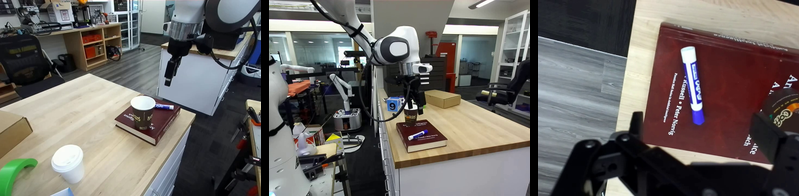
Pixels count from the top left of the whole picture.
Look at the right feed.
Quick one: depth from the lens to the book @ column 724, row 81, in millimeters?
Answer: 295
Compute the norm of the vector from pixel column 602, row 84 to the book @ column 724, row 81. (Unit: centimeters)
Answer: 110.6
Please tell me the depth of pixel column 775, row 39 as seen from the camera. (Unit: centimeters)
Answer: 30.5
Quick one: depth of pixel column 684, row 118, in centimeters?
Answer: 32.4
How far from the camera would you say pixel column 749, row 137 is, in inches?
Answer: 13.4
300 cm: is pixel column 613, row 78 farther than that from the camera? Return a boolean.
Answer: false
